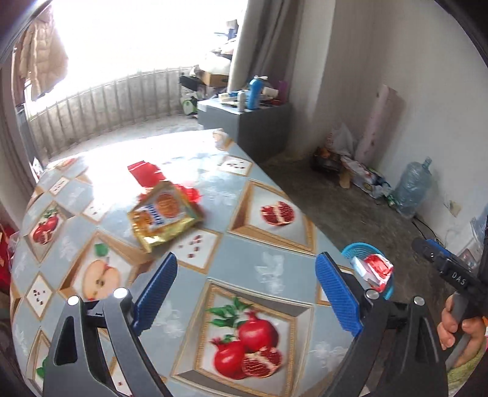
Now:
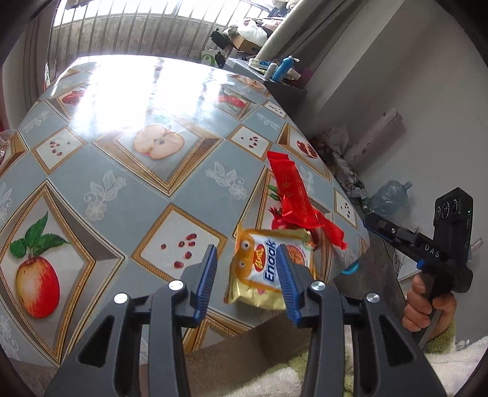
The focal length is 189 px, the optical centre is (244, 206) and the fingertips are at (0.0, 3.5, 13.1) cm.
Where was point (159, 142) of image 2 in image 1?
[101, 283]
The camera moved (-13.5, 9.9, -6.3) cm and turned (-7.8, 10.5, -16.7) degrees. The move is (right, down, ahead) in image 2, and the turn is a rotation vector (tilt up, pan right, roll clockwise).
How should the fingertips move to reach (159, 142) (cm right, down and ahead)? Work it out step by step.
Match in image 1: (101, 283)
Lens distortion: too large to triangulate
Estimated depth ≈ 21.5 cm
Right of the camera ≈ -10.8 cm
Down from the camera ≈ -8.2 cm
Offset = (right, down, depth) − fingertips = (-10.8, -8.2, 21.5) − (0.0, 3.5, 13.1) = (-10.8, -11.7, 8.4) cm
Is that point where the fingertips would close? no
